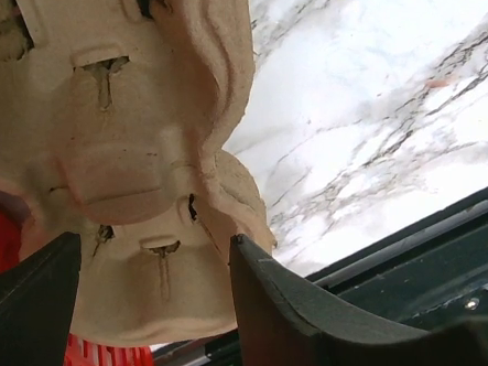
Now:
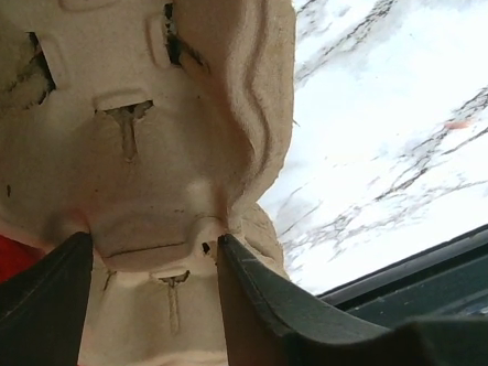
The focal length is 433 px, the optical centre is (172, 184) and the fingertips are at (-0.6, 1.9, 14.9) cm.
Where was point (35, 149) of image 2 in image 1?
[16, 104]
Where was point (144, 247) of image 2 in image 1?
[120, 193]
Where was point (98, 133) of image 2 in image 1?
[76, 88]
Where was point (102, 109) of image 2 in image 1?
[80, 65]
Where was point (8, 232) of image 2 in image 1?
out of view
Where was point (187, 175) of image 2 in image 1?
[160, 122]
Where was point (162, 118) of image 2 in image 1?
[137, 72]
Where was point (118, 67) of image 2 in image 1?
[92, 22]
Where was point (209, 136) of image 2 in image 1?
[181, 86]
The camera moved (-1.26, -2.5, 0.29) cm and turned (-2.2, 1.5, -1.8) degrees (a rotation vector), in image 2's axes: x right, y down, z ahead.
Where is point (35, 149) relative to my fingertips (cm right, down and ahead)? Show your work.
Same point in image 1: (16, 104)
Lens distortion: small
With the camera's turn undone = (16, 104) rotated by (2.2, -1.5, 1.8) degrees = (5, 81)
Disparity in y = 81 - 149 = -68 px
Pixels from centre = 81 - 184 = -103 px
Depth = (focal length × move down - pixels from centre × move ahead) / disparity = (433 × (-2.5) - (-103) × 0.29) / (-68) = (-1082.5 - (-29.87)) / (-68) = -1052.63 / (-68) = 15.5 cm
Right of the camera = (x - centre x) × depth / focal length = (35 - 172) × 15.5 / 433 = -4.9 cm
Down from the camera = (y - centre y) × depth / focal length = (149 - 184) × 15.5 / 433 = -1.3 cm
From the fingertips = (right, down, depth) - fingertips = (-4.9, -1.3, 15.5) - (-0.6, 1.9, 14.9) = (-4.3, -3.2, 0.6) cm
Between the fingers? no
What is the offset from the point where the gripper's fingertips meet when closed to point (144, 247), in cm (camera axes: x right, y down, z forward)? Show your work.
Same point in image 1: (120, 193)
Lens distortion: small
With the camera's turn undone = (120, 193) rotated by (2.2, -1.5, 1.8) degrees = (108, 175)
Disparity in y = 175 - 247 = -72 px
Pixels from centre = 175 - 184 = -9 px
Depth = (focal length × move down - pixels from centre × move ahead) / disparity = (433 × (-2.5) - (-9) × 0.29) / (-72) = (-1082.5 - (-2.61)) / (-72) = -1079.89 / (-72) = 15.0 cm
Right of the camera = (x - centre x) × depth / focal length = (144 - 172) × 15.0 / 433 = -1.0 cm
Down from the camera = (y - centre y) × depth / focal length = (247 - 184) × 15.0 / 433 = 2.2 cm
From the fingertips = (right, down, depth) - fingertips = (-1.0, 2.2, 15.0) - (-0.6, 1.9, 14.9) = (-0.4, 0.3, 0.1) cm
Between the fingers? yes
